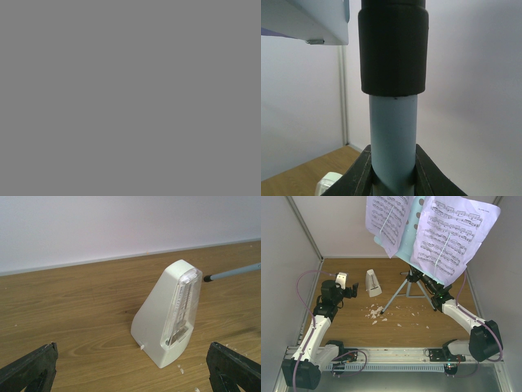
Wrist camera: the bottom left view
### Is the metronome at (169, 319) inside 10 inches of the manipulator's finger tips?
yes

